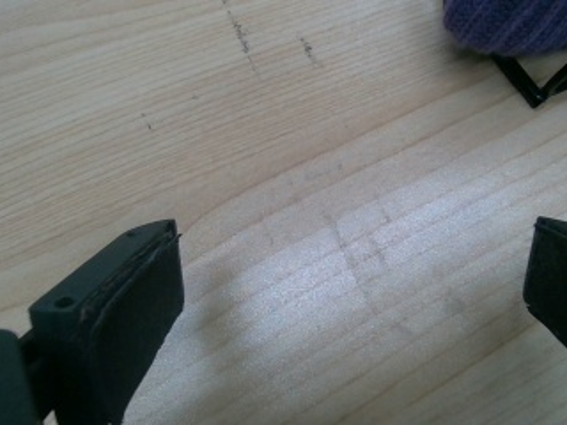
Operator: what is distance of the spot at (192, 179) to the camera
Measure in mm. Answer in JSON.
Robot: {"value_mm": 127}
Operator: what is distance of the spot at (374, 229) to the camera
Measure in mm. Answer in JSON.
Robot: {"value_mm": 114}
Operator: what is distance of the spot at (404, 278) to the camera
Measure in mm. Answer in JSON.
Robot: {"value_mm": 108}
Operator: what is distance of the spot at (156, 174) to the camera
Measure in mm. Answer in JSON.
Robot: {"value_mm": 129}
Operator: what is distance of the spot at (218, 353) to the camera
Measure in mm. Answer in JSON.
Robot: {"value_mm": 108}
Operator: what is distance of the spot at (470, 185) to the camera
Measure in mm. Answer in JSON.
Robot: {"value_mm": 116}
